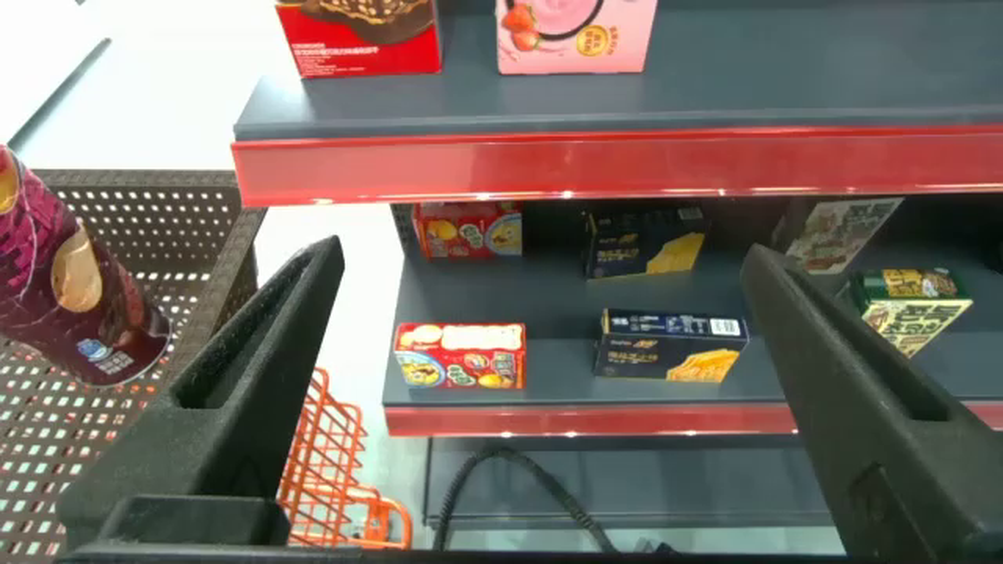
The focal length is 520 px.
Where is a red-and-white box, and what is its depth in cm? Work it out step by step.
Position in the image: (356, 38)
Edge pixels: (287, 39), (439, 39)
Size in pixels = 439 - 287 = 152 px
True size ≈ 9.6 cm
Distance = focal length · true size / size in pixels = 520 · 9.6 / 152 = 32.8 cm
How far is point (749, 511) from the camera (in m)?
0.905
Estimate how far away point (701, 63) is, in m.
0.326
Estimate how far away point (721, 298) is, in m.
0.698
